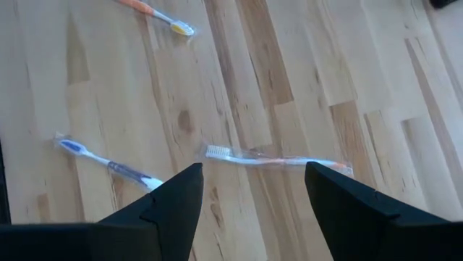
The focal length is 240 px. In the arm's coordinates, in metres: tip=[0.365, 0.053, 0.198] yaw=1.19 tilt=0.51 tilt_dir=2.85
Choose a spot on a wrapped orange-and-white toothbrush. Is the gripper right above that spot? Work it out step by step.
Wrapped orange-and-white toothbrush: pixel (271, 159)
Spot straight below the gripper: (251, 167)
Gap right in the image ~ 0.027 m
Gap up in the image ~ 0.011 m
Image right, in the arm's axes = (cos(yaw), sin(yaw)) = (cos(1.19), sin(1.19)) = (0.372, 0.928)
Image up, in the arm's axes = (-sin(yaw), cos(yaw)) = (-0.928, 0.372)
Move = gap right * image right + gap up * image up = 0.027 * (0.372, 0.928) + 0.011 * (-0.928, 0.372) = (0.000, 0.029) m
Goal = tip + move = (0.365, 0.053) + (0.000, 0.029) = (0.365, 0.082) m
Distance to move = sqrt(0.000**2 + 0.029**2) = 0.029 m
Lined up (within 0.02 m)? 0.029 >= 0.02, so no
